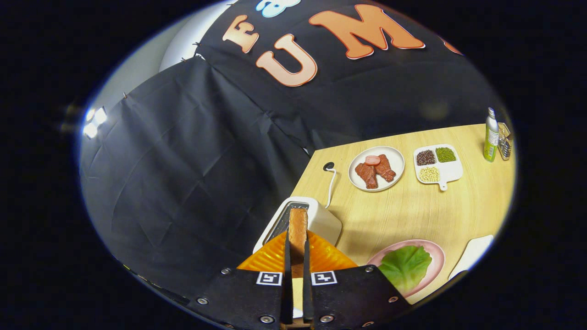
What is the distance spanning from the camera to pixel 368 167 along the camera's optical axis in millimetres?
464

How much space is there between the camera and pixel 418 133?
1.437 ft

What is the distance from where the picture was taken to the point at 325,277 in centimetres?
6.2

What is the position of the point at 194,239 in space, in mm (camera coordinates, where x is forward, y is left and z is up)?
(626, 595, -452)

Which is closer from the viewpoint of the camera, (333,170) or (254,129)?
(333,170)

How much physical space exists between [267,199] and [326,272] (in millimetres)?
939

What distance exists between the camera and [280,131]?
1014mm

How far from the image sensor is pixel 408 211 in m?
0.30

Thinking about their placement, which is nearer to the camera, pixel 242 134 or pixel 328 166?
pixel 328 166

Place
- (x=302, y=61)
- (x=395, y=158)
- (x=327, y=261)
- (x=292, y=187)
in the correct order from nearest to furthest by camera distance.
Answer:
(x=327, y=261)
(x=395, y=158)
(x=302, y=61)
(x=292, y=187)

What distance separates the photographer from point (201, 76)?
2.247ft

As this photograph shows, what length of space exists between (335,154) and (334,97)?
32.7 centimetres

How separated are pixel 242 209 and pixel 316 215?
0.69 meters

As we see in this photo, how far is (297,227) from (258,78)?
95.1 cm

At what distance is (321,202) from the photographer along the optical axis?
527mm

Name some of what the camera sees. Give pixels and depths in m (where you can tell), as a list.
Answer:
- leafy greens (406, 266)
- bread slice (298, 229): 0.127 m

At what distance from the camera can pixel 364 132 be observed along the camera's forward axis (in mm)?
736

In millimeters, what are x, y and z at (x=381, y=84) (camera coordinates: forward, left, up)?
(440, -340, 405)
